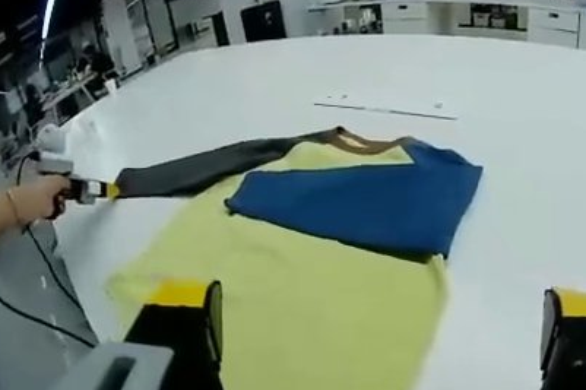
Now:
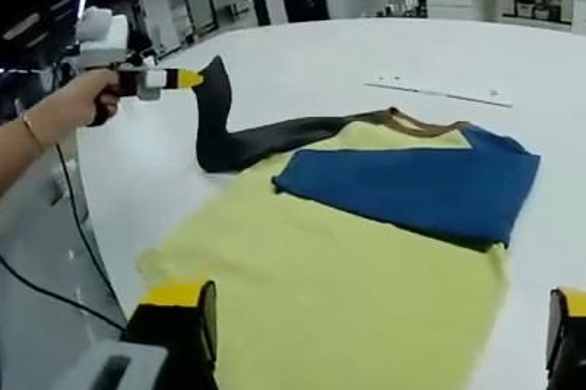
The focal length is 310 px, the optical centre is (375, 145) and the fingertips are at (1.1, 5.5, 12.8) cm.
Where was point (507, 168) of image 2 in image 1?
[449, 181]
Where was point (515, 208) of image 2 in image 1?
[455, 219]
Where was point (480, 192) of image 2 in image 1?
[421, 206]
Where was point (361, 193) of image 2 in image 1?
[308, 212]
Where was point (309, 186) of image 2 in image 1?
[259, 207]
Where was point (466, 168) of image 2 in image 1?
[408, 183]
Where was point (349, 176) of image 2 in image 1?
[297, 195]
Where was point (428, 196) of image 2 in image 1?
[371, 212]
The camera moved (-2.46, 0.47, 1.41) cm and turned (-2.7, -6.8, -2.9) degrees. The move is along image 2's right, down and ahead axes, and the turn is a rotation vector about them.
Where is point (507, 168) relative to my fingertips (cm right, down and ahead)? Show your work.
Same point in image 1: (449, 181)
Lens distortion: too large to triangulate
Estimated depth ≈ 33.3 cm
Right of the camera ≈ 15.2 cm
Down from the camera ≈ 2.7 cm
Offset = (right, down, depth) − fingertips = (15.2, 2.7, 33.3) − (1.1, 5.5, 12.8) = (14.1, -2.8, 20.5) cm
Would the fingertips close on that exact spot? no
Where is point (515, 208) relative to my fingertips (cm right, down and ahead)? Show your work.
Same point in image 1: (455, 219)
Lens distortion: too large to triangulate
Estimated depth ≈ 28.4 cm
Right of the camera ≈ 14.0 cm
Down from the camera ≈ 6.3 cm
Offset = (right, down, depth) − fingertips = (14.0, 6.3, 28.4) − (1.1, 5.5, 12.8) = (12.9, 0.8, 15.6) cm
Would the fingertips close on that exact spot? no
